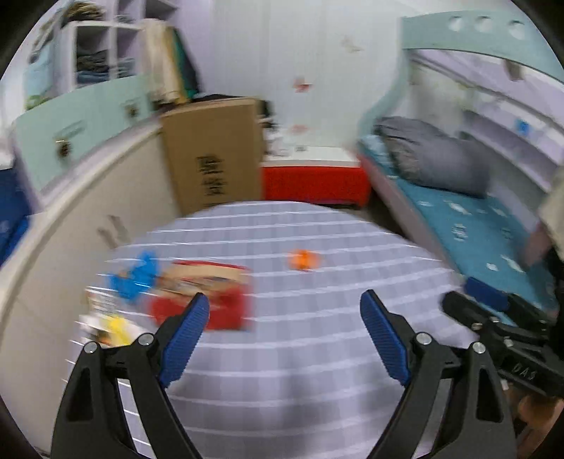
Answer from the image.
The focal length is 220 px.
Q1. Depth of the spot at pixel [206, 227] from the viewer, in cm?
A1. 36.5 centimetres

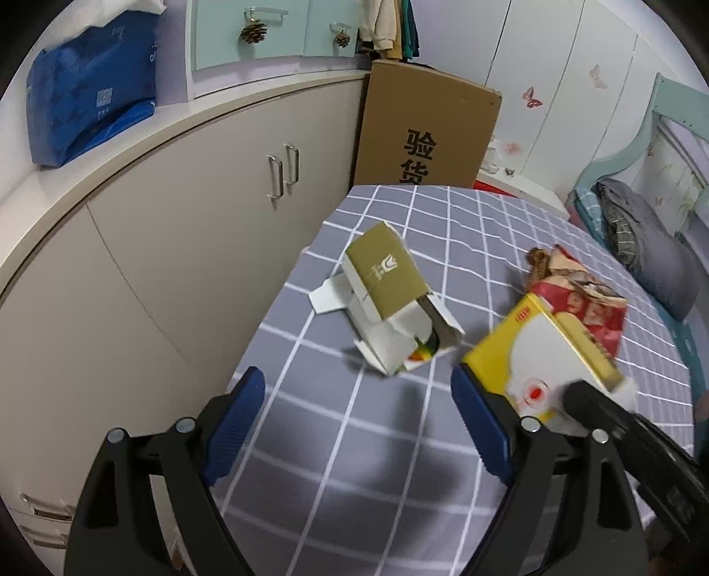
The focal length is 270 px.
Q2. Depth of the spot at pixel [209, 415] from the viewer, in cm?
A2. 7.5 centimetres

